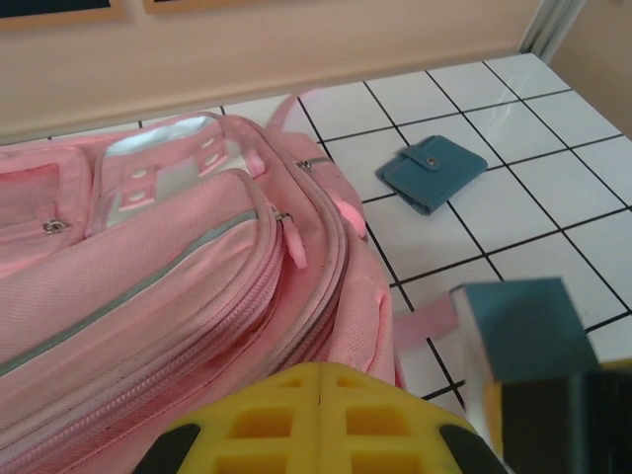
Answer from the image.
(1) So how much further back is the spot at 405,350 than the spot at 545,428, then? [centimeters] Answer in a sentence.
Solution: The spot at 405,350 sits 17.6cm further back.
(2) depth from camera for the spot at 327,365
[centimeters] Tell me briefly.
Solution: 8.8cm from the camera.
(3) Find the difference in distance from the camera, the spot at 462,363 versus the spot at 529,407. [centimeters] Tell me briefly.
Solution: 16.4cm more distance.
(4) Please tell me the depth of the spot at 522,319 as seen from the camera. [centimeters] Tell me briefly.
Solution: Maybe 22.3cm.
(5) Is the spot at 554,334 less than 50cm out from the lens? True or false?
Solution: True.
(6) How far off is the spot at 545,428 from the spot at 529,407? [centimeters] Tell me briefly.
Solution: Around 0.9cm.
